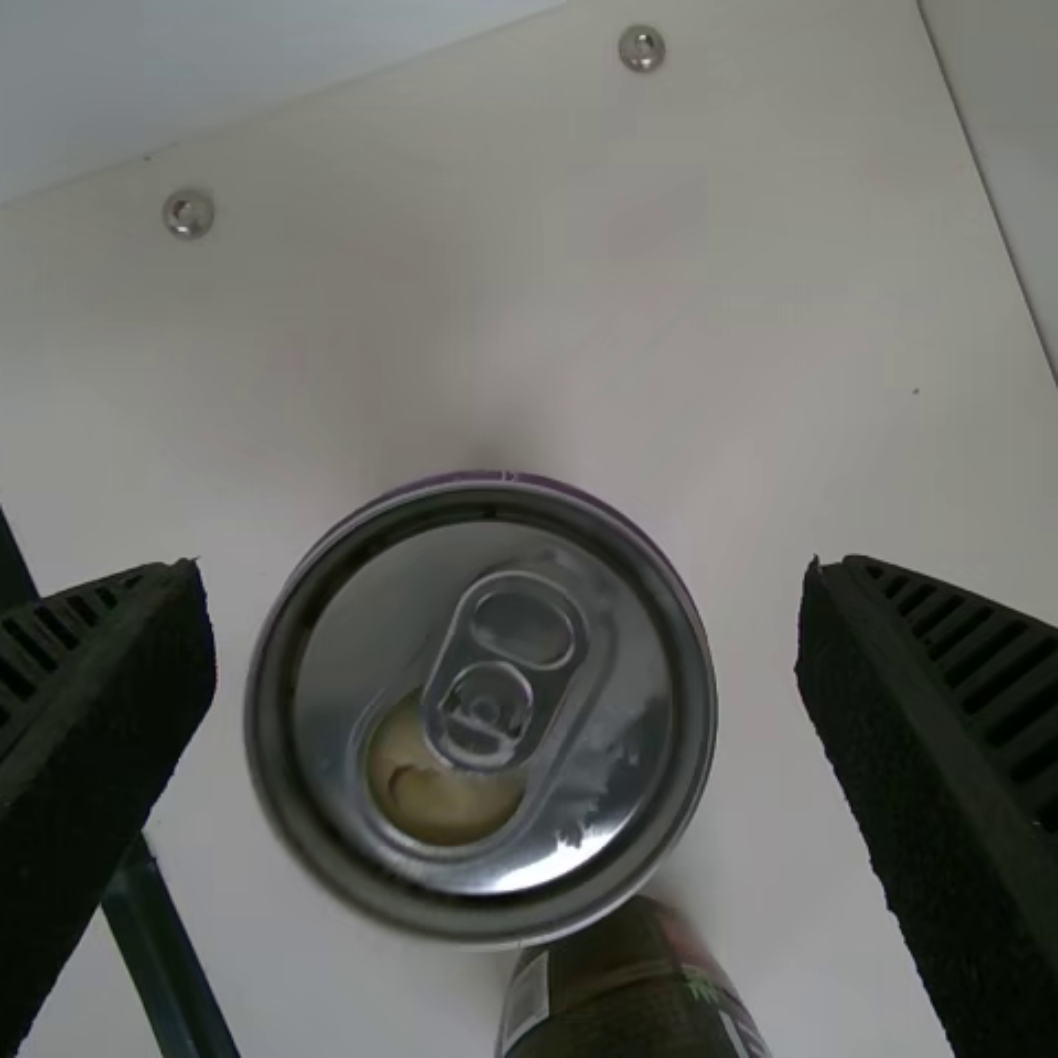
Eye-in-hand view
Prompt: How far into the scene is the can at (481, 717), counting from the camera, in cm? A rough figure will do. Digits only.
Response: 10

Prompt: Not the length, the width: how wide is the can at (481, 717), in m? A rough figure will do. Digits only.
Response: 0.05

